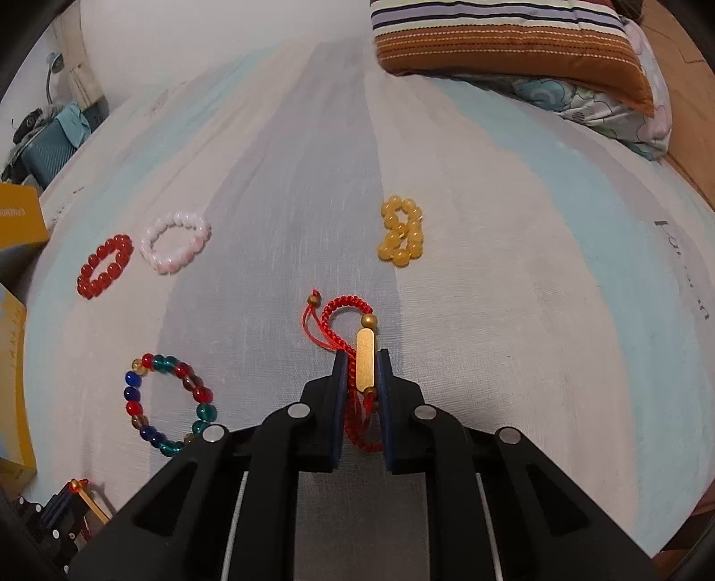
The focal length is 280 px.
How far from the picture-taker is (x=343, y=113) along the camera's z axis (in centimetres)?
32.1

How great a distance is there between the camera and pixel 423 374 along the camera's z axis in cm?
12.6

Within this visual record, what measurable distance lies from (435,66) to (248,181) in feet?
1.766

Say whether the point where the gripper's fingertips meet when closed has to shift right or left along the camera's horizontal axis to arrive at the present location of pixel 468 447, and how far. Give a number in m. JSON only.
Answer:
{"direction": "right", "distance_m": 0.027}

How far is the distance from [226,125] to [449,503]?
0.492 metres

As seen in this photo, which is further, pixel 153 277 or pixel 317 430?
pixel 153 277

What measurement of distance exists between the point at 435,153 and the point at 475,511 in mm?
276

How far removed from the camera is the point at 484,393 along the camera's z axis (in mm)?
119

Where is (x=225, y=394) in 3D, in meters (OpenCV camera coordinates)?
(-0.072, 0.053, 0.122)

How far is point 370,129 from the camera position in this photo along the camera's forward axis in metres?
0.281

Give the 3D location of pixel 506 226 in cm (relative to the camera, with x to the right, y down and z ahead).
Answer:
(10.4, -4.7, 17.9)

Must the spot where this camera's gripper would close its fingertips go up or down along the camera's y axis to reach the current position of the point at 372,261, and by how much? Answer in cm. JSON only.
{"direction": "up", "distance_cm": 5.4}

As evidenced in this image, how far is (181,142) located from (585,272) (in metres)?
0.545

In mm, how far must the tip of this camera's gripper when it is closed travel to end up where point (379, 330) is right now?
20

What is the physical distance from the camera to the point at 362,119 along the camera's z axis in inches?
11.97

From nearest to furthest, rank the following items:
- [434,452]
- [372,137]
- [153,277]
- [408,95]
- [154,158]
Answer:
[434,452], [153,277], [372,137], [154,158], [408,95]

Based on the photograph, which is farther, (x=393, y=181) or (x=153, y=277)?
(x=393, y=181)

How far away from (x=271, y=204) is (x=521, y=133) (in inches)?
13.45

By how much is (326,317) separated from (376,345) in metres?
0.030

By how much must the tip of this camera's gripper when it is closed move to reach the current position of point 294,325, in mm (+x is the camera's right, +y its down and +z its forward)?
(-39, -19, 13)

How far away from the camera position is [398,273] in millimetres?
159

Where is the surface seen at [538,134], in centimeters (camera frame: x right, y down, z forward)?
(26.0, -23.5, 30.1)

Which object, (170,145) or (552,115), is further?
(552,115)

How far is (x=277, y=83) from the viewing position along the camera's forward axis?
0.464 metres

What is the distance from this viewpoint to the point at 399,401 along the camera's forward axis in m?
0.088

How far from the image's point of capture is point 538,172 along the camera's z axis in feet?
0.744

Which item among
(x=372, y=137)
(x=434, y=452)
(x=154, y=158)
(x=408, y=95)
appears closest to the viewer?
(x=434, y=452)
